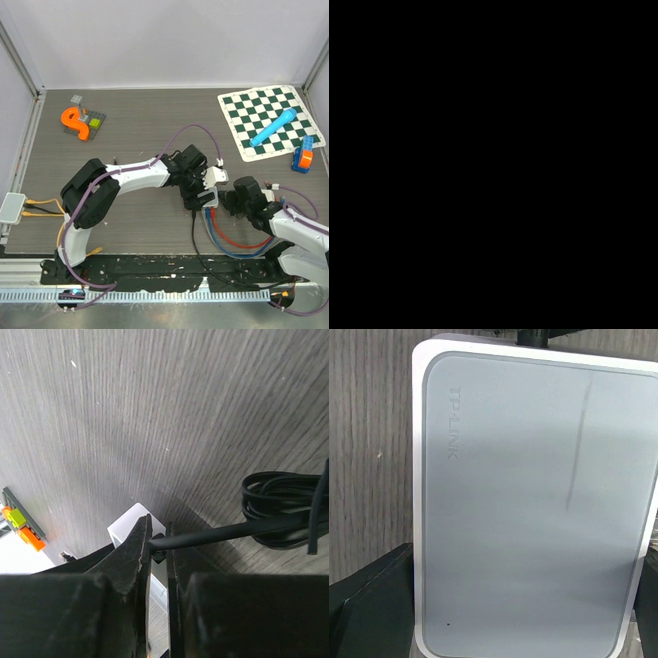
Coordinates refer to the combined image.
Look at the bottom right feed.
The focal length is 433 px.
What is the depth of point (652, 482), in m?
0.122
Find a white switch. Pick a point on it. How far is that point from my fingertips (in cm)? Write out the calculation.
Where the fingertips would meet: at (522, 554), depth ≈ 14.9 cm
White switch: at (544, 500), depth ≈ 12.2 cm
Ahead = object depth − fingertip depth = 12.2 − 14.9 = -2.7 cm
Right of the fingertips ≈ 0.7 cm
Down from the fingertips ≈ -1.8 cm
Distance = √(ahead² + right² + down²) = √((-2.7)² + 0.7² + (-1.8)²) = 3.3 cm
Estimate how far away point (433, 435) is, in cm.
11.5
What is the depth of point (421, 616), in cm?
13.5
